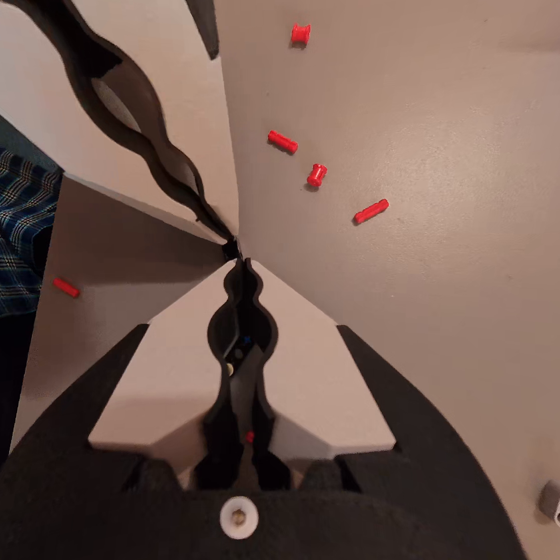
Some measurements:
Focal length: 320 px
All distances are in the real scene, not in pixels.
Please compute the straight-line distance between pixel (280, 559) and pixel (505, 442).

Roughly 14.0cm

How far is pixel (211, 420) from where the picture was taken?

Roughly 6.7cm

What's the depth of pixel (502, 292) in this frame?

Roughly 15.2cm

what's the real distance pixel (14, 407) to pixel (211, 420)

Roughly 19.0cm

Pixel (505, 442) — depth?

Roughly 14.5cm

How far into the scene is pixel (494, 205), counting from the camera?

Roughly 15.6cm

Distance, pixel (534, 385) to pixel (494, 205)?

Roughly 7.8cm

